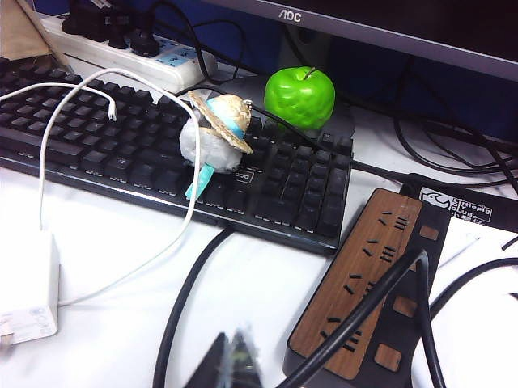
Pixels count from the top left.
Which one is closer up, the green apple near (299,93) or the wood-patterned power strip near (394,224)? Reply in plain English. Pretty sure it's the wood-patterned power strip.
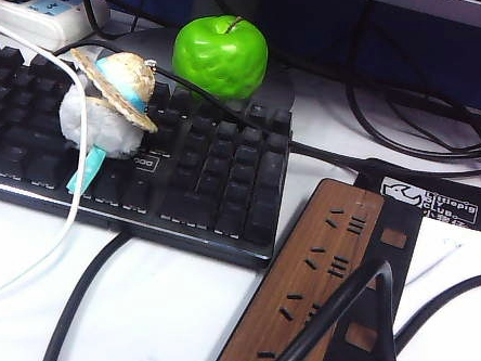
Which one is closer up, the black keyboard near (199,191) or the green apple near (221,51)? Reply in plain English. Pretty sure it's the black keyboard.
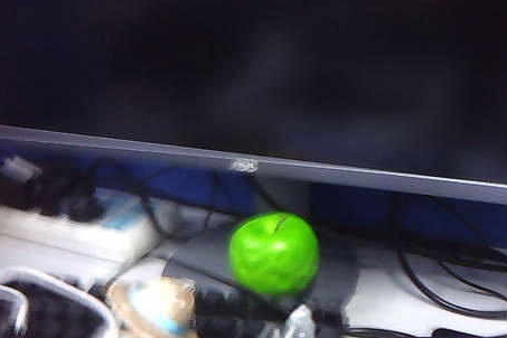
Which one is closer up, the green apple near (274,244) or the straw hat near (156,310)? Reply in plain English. Pretty sure it's the straw hat.
